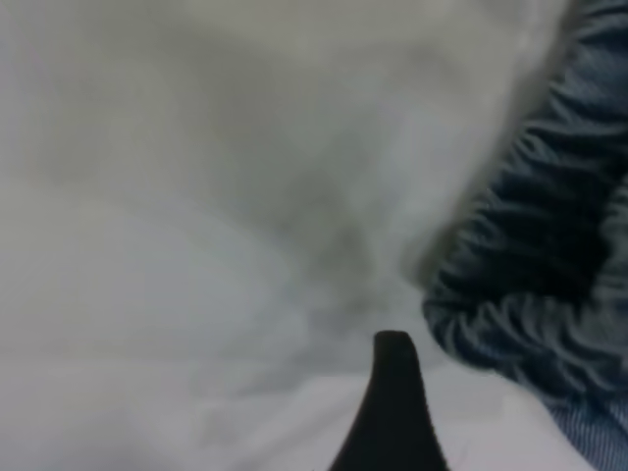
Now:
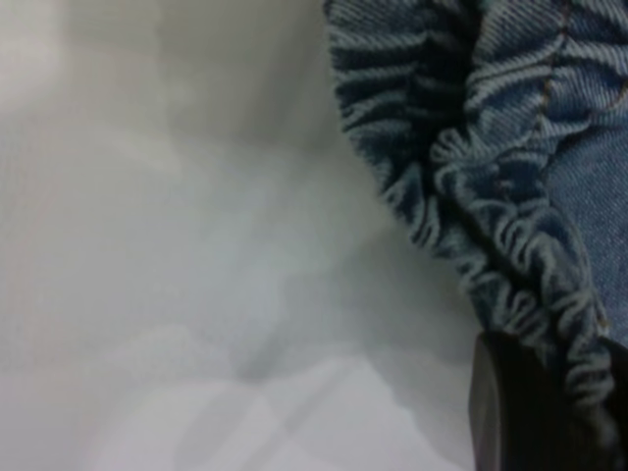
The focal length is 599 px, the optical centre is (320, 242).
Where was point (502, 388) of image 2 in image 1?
on the gripper
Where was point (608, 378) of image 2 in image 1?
on the gripper
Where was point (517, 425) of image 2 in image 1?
on the gripper
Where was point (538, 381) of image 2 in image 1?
on the gripper
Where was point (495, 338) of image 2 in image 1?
on the gripper
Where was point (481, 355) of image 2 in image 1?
on the gripper
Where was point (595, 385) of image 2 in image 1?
on the gripper
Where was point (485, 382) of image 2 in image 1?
on the gripper
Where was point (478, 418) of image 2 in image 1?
on the gripper
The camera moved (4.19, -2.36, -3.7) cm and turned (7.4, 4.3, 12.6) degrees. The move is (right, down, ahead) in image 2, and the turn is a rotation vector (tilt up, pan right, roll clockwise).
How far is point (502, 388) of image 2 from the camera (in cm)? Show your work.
Same point in image 1: it moves with the camera, so can't triangulate
Depth ≈ 10.3 cm
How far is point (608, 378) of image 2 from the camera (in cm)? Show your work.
Same point in image 1: it moves with the camera, so can't triangulate
Depth ≈ 10.7 cm
